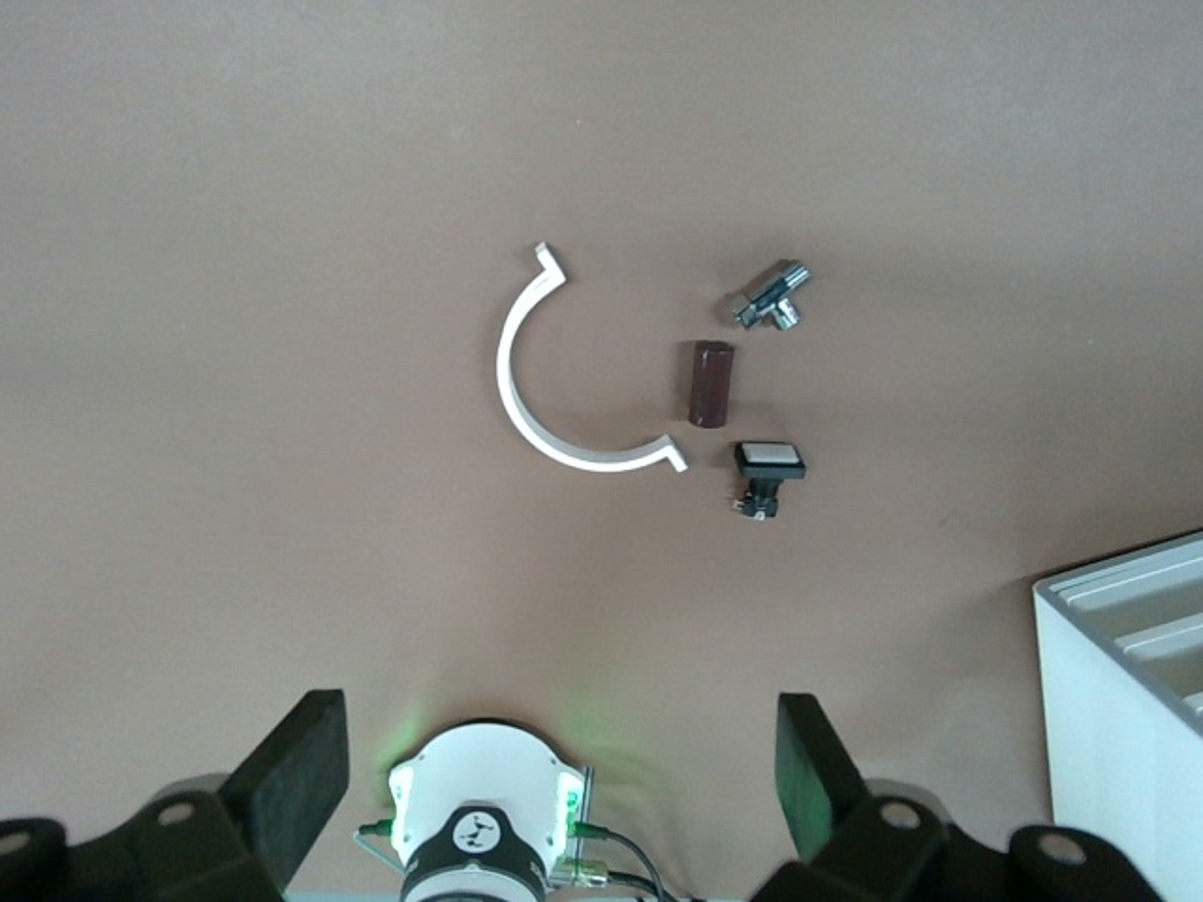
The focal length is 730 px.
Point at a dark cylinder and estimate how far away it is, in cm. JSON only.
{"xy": [711, 356], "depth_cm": 53.2}
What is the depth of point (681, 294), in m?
0.533
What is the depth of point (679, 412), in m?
0.571
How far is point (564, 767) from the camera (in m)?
0.710
